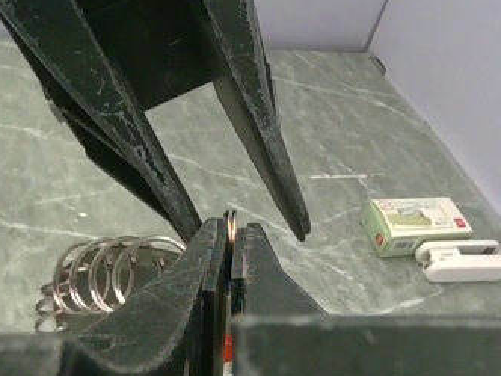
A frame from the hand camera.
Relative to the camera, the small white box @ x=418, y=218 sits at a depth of 25.6 in.
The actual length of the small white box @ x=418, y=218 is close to 4.7 in.
